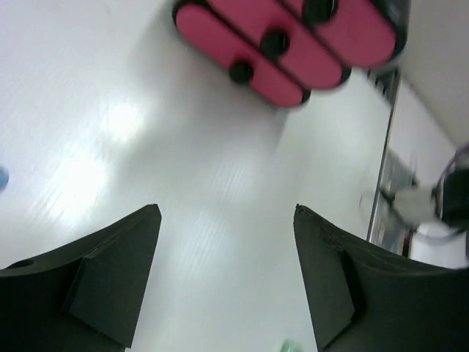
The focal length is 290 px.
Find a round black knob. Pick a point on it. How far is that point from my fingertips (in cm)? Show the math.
Where the fingertips would meet: at (224, 212), depth ~ 14.9 cm
Round black knob: at (242, 71), depth ~ 32.6 cm
Forward = object depth - fingertip depth = 32.6 - 14.9 = 17.7 cm
Right of the fingertips ~ 1.2 cm
Down from the fingertips ~ -13.8 cm
Straight-line distance = sqrt(forward**2 + right**2 + down**2) = sqrt(17.7**2 + 1.2**2 + (-13.8)**2) = 22.5 cm
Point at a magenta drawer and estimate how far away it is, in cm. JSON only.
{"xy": [357, 28], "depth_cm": 24.5}
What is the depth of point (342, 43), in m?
0.26
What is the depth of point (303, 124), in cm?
43.2
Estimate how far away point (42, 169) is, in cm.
23.9
